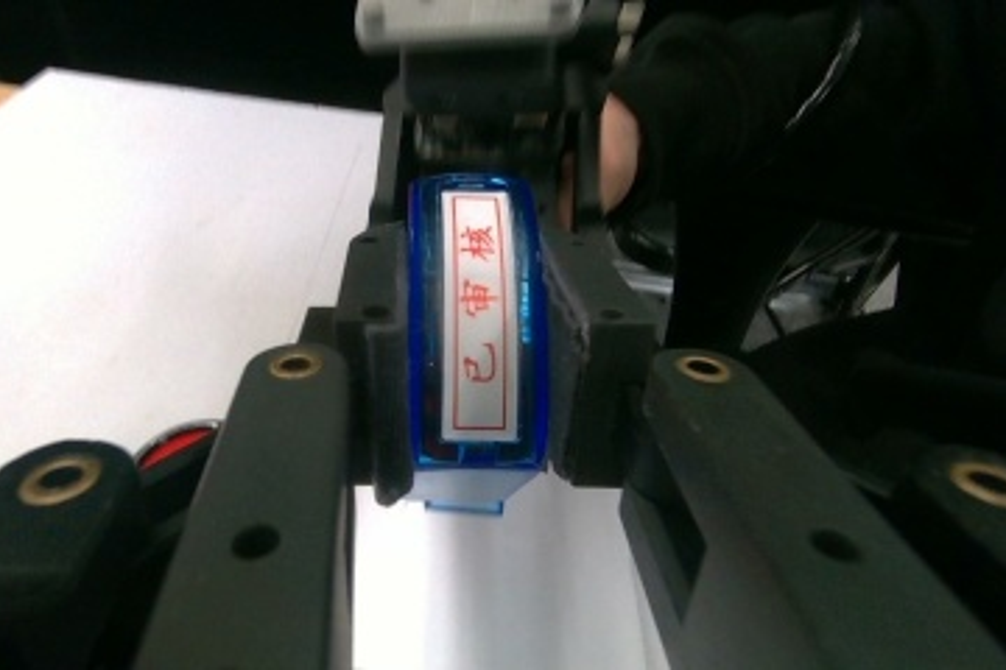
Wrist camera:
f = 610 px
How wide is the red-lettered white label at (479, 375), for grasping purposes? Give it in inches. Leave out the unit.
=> 0.5
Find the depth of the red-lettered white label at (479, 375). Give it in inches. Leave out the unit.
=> 3.9
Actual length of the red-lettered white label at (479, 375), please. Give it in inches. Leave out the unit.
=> 1.7
